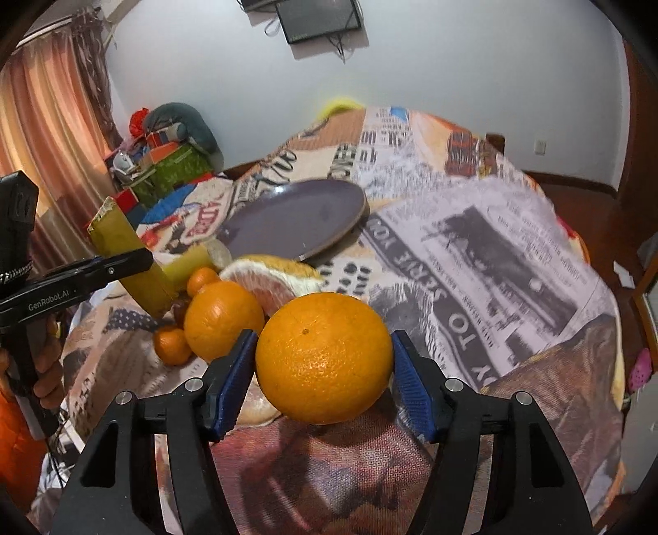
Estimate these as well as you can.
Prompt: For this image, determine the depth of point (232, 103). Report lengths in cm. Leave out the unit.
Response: 126.6

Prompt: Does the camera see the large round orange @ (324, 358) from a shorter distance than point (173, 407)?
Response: no

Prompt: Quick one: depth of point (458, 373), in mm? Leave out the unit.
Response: 139

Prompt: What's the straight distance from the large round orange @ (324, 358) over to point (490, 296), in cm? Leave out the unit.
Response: 16.3

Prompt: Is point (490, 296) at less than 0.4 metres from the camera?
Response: yes

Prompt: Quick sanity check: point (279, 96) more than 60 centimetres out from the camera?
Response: yes

